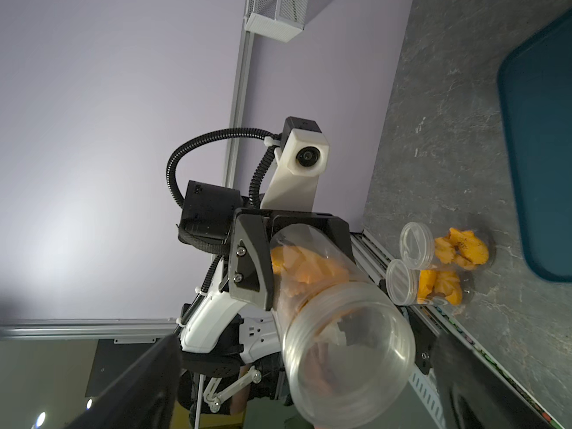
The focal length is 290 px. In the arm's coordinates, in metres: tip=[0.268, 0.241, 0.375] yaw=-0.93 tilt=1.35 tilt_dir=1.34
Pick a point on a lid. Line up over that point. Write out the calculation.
Lid: at (401, 278)
Where the gripper would land: right of the image
Offset right in the image ≈ -0.289 m
Offset up in the image ≈ 0.058 m
Image right, in the arm's axes = (cos(yaw), sin(yaw)) = (cos(-0.93), sin(-0.93)) = (0.598, -0.802)
Image up, in the arm's axes = (-sin(yaw), cos(yaw)) = (0.802, 0.598)
Move = offset right × image right + offset up × image up = -0.289 × (0.598, -0.802) + 0.058 × (0.802, 0.598) = (-0.126, 0.266) m
Goal = tip + move = (0.268, 0.241) + (-0.126, 0.266) = (0.142, 0.507) m
Length of the move = √((-0.126)² + 0.266²) = 0.294 m
Lined up to begin with (within 0.02 m)? 0.294 ≥ 0.02, so no
